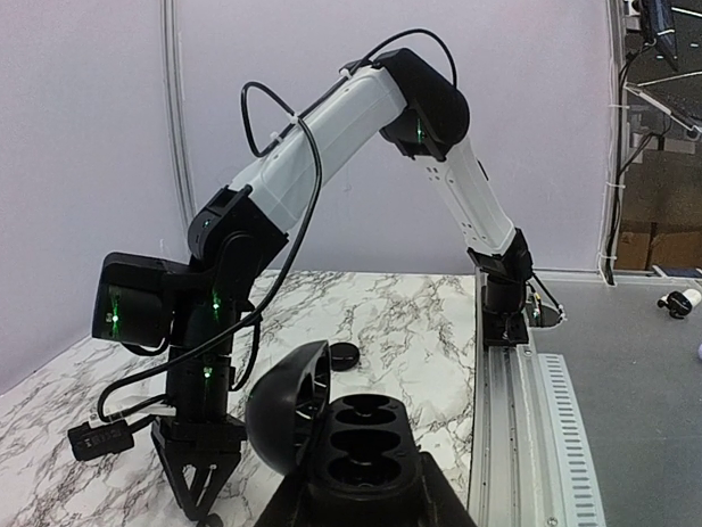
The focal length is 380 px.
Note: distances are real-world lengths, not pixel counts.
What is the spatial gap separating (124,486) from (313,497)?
0.39 metres

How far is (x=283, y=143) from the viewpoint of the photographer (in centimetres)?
31.0

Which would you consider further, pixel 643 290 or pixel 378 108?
pixel 643 290

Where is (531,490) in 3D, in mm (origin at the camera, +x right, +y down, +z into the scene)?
(166, 209, 285)

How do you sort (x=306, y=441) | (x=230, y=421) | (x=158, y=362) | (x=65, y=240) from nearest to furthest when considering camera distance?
(x=306, y=441) < (x=230, y=421) < (x=158, y=362) < (x=65, y=240)

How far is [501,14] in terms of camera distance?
608mm

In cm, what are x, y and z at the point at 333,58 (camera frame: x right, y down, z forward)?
(-3.8, -43.7, 74.3)

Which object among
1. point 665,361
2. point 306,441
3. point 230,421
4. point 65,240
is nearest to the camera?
point 306,441

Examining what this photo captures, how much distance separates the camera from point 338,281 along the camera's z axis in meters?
0.79

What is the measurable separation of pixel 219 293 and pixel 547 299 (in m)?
0.57

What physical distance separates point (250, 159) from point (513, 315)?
67.8 cm

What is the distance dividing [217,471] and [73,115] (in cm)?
72.7

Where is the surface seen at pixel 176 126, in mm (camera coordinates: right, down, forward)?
(-456, -357, 894)

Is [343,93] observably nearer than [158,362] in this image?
Yes

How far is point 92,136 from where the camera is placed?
65.5 centimetres

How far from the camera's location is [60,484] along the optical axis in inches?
11.68

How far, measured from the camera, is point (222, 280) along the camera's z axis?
281 millimetres

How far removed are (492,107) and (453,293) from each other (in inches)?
14.74

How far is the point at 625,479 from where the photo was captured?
264 mm

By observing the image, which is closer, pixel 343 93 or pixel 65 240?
pixel 343 93

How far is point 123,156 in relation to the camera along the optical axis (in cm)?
74.9

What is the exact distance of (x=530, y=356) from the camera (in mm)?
482

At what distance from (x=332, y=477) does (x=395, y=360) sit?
46.0cm
